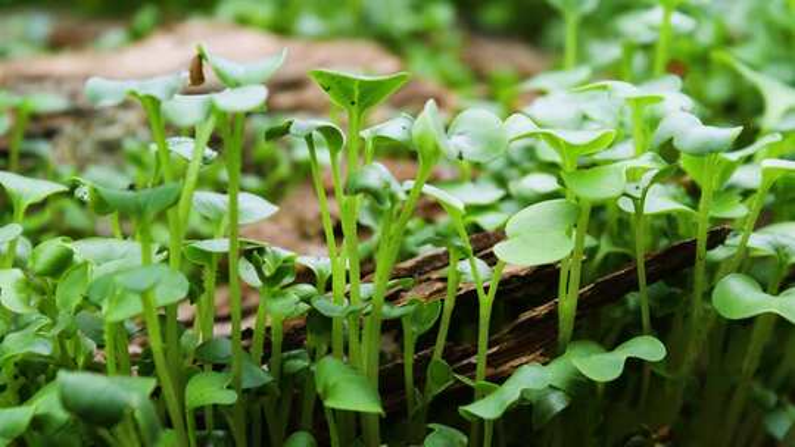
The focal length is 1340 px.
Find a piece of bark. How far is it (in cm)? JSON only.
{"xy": [543, 315], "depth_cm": 29.9}
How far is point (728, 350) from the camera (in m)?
0.33
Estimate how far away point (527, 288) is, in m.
0.31
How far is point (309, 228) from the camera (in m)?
0.39
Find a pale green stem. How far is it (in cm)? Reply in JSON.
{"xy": [573, 278], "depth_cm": 28.7}
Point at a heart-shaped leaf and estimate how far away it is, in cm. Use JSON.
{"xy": [608, 178], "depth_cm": 26.9}
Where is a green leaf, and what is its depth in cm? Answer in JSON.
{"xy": [563, 138], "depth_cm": 26.8}
